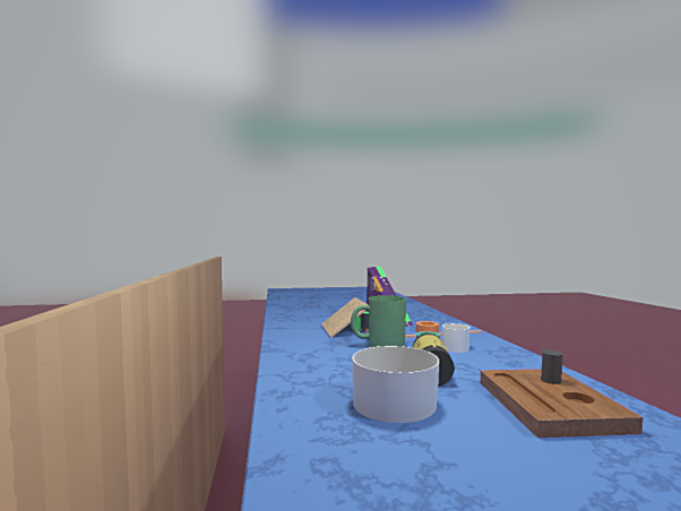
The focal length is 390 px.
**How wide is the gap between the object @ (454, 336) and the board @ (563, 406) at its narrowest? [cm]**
Roughly 15.1 cm.

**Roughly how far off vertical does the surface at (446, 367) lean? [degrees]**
Roughly 0 degrees.

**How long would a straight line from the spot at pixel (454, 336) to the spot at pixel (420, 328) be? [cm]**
Roughly 15.0 cm.

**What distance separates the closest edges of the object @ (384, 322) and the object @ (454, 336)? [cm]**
Roughly 7.1 cm.

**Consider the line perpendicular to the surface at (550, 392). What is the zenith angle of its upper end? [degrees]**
Roughly 0 degrees.

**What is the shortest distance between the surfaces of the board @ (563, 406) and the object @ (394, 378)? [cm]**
Roughly 8.4 cm.

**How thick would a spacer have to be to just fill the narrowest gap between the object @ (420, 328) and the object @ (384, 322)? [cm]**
Roughly 10.1 cm.

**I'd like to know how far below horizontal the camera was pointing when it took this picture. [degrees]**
Roughly 2 degrees.

